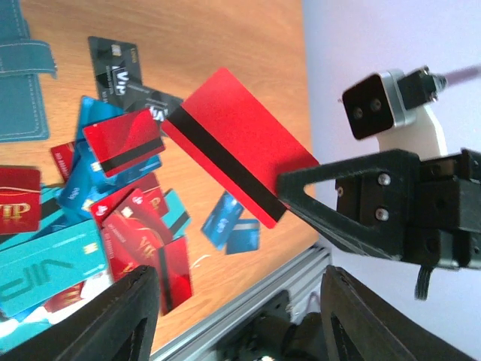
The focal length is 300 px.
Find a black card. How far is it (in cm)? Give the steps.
Position in the image: (116, 63)
Endpoints: (112, 40), (123, 108)
Size in pixels = √((123 − 112)² + (108 − 40)²) = 69 px
Actual size ≈ 7.2 cm
Depth = focal length × actual size / size in pixels = 300 × 7.2 / 69 = 31.3 cm
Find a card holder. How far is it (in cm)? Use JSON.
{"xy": [25, 58], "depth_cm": 21.7}
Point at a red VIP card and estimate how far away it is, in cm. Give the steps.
Position in the image: (122, 141)
Endpoints: (115, 117), (137, 163)
Size in pixels = √((137 − 115)² + (163 − 117)²) = 51 px
Actual size ≈ 5.4 cm
Depth = focal length × actual size / size in pixels = 300 × 5.4 / 51 = 31.8 cm
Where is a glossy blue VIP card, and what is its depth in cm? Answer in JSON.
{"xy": [218, 227], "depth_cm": 43.4}
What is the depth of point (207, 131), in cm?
16.5
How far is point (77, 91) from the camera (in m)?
0.28
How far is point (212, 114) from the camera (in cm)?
16.7
